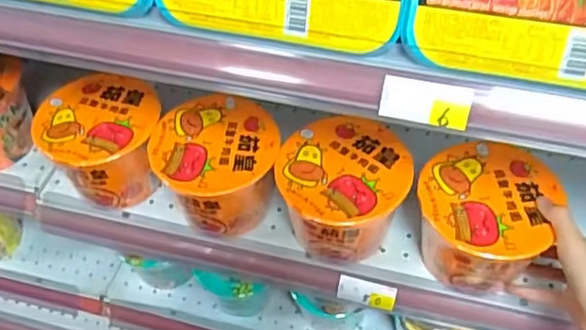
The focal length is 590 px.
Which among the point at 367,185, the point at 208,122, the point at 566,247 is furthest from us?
the point at 208,122

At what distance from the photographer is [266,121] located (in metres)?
0.626

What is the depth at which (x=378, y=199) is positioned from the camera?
22.09 inches

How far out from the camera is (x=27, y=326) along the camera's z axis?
1.131 m

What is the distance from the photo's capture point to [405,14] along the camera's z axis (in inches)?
15.60

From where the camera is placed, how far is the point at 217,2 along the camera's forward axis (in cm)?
42.5

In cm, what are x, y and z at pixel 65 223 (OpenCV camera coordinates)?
(-27.6, 7.1, 71.7)

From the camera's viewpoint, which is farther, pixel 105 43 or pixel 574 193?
pixel 574 193

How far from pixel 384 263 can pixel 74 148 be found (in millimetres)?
345

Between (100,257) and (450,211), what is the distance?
628 mm

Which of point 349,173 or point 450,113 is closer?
point 450,113

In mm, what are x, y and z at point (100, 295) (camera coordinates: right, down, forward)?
(-302, 204, 926)

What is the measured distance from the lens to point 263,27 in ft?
1.398

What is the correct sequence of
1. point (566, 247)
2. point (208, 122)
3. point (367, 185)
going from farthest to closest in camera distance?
point (208, 122)
point (367, 185)
point (566, 247)

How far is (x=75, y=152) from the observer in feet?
1.979

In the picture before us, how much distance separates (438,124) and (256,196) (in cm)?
27.1

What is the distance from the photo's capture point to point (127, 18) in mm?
454

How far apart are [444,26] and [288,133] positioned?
0.839ft

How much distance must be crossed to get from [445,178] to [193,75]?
0.267m

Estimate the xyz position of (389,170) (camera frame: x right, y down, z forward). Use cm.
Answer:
(9.5, 0.5, 58.1)

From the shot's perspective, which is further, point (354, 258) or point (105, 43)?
point (354, 258)

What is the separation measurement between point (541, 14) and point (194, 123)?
1.206 ft

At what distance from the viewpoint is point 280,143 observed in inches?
23.91
